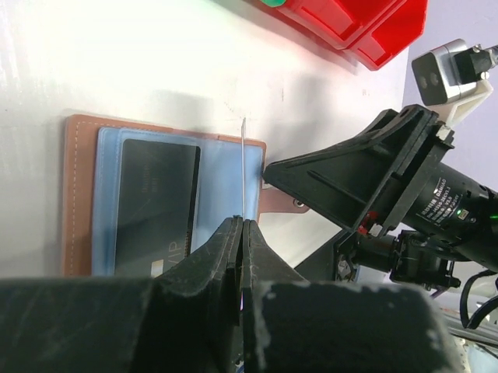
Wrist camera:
Does the black VIP card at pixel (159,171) lie on the left-hand or right-hand side of the gripper?
Answer:
Left.
Report the depth value at the black VIP card. Answer in inches. A rough figure will do.
Answer:
7 in.
